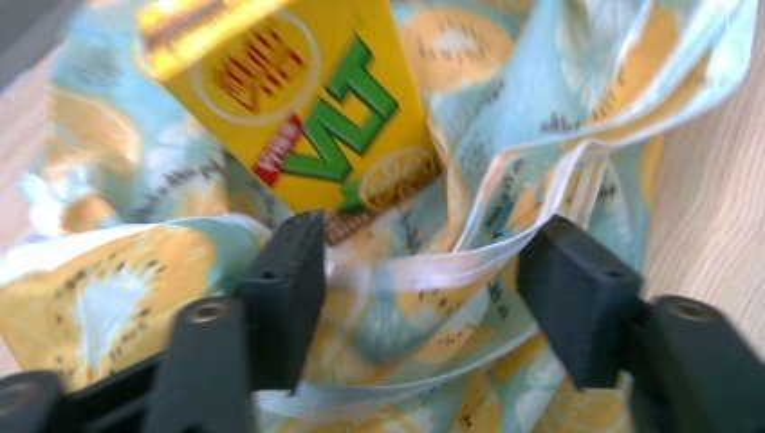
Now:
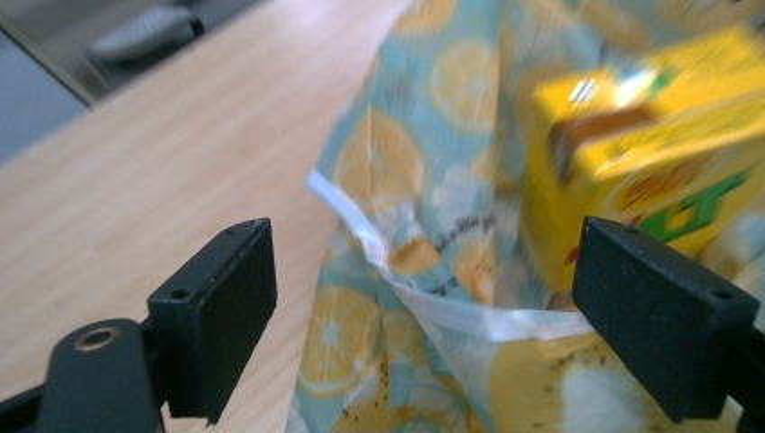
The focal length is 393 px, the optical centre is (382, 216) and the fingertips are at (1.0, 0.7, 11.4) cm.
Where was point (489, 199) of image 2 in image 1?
[209, 148]
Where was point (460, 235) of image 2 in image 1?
[176, 188]
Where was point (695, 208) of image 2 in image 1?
[356, 93]
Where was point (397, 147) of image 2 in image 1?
[101, 120]
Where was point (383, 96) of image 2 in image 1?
[73, 74]
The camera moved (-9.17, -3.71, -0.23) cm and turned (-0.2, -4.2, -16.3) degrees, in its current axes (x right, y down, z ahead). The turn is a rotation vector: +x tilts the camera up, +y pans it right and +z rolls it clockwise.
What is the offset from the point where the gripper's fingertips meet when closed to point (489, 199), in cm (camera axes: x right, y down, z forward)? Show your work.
Match in image 1: (209, 148)
Lens distortion: small
Without the rotation = (209, 148) rotated by (0.2, 4.2, 16.3) degrees = (267, 108)
Disparity in x = 267 - 489 = -222 px
Pixels from centre = 267 - 382 = -115 px
Depth = (focal length * move right - pixels from centre * move ahead) / disparity = (393 * (-9.17) - (-115) * (-0.23)) / (-222) = (-3603.81 - 26.45) / (-222) = -3630.26 / (-222) = 16.4 cm
Right of the camera = (x - centre x) * depth / focal length = (489 - 382) * 16.4 / 393 = 4.5 cm
Down from the camera = (y - centre y) * depth / focal length = (199 - 216) * 16.4 / 393 = -0.7 cm
From the fingertips = (right, down, depth) - fingertips = (4.5, -0.7, 16.4) - (1.0, 0.7, 11.4) = (3.5, -1.4, 5.0) cm
Would the fingertips close on that exact spot? no
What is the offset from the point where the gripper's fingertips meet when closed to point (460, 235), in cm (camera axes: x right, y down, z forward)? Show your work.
Match in image 1: (176, 188)
Lens distortion: small
Without the rotation = (176, 188) rotated by (0.2, 4.2, 16.3) degrees = (227, 137)
Disparity in x = 227 - 460 = -233 px
Pixels from centre = 227 - 382 = -155 px
Depth = (focal length * move right - pixels from centre * move ahead) / disparity = (393 * (-9.17) - (-155) * (-0.23)) / (-233) = (-3603.81 - 35.65) / (-233) = -3639.46 / (-233) = 15.6 cm
Right of the camera = (x - centre x) * depth / focal length = (460 - 382) * 15.6 / 393 = 3.1 cm
Down from the camera = (y - centre y) * depth / focal length = (235 - 216) * 15.6 / 393 = 0.8 cm
From the fingertips = (right, down, depth) - fingertips = (3.1, 0.8, 15.6) - (1.0, 0.7, 11.4) = (2.1, 0.1, 4.2) cm
Would the fingertips close on that exact spot? no
